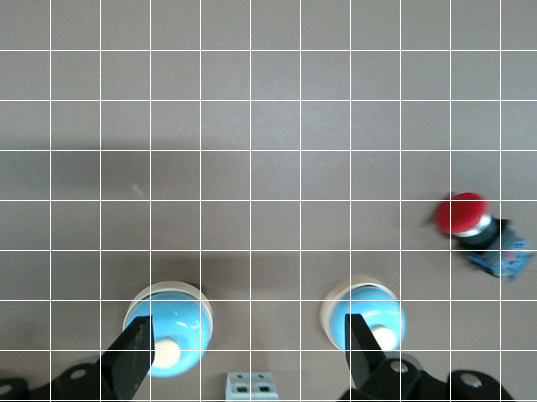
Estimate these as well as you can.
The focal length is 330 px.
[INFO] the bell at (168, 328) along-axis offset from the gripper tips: 4.0 cm
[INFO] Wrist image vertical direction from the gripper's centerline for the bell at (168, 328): Down
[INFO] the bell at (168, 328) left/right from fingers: Left by 5.4 cm
